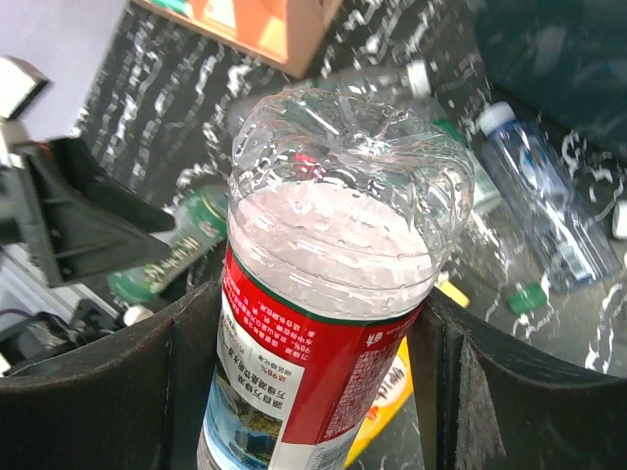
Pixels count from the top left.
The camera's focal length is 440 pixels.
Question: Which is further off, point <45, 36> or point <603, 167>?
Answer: Point <45, 36>, I'd say.

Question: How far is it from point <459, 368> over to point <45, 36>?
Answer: They're about 78.3 centimeters apart.

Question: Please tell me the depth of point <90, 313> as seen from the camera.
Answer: 64.4 centimeters, roughly.

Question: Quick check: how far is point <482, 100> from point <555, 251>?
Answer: Just about 17.6 centimeters.

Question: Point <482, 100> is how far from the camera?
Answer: Somewhere near 43.9 centimeters.

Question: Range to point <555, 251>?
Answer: About 36.0 centimeters from the camera.

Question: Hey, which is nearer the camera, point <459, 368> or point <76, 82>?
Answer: That's point <459, 368>.

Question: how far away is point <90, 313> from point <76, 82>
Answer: Roughly 36.2 centimeters in a straight line.

